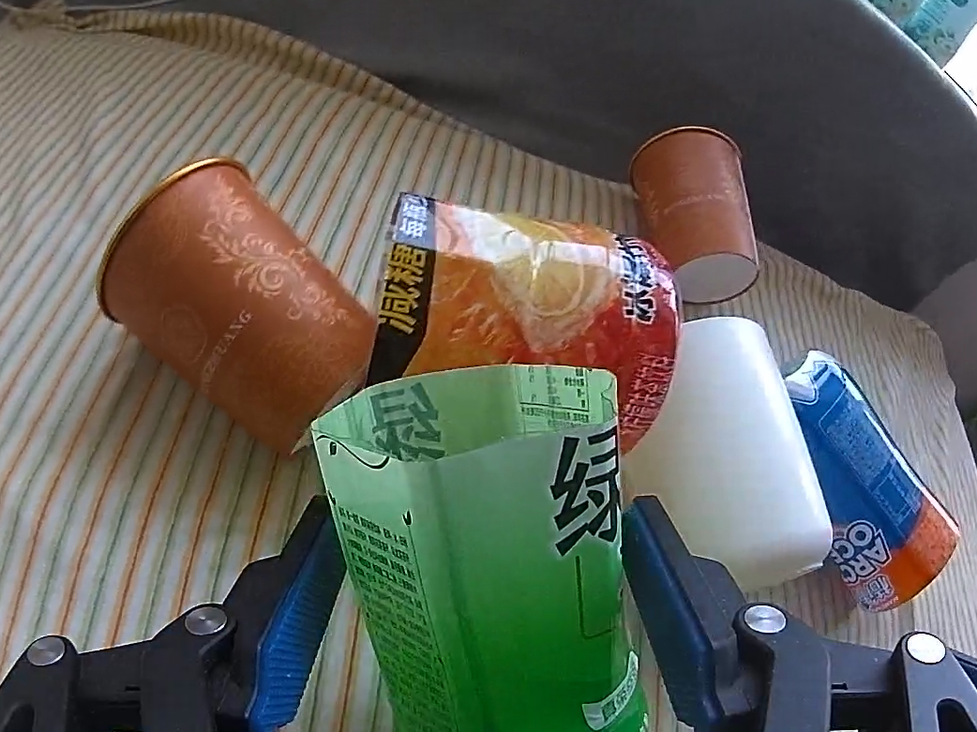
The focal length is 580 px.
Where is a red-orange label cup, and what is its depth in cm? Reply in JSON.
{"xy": [478, 288], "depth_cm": 16.0}
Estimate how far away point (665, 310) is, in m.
0.17
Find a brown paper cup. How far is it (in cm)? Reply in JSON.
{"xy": [202, 275], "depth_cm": 14.9}
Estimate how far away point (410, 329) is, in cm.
15.5
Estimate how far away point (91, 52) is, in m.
0.26
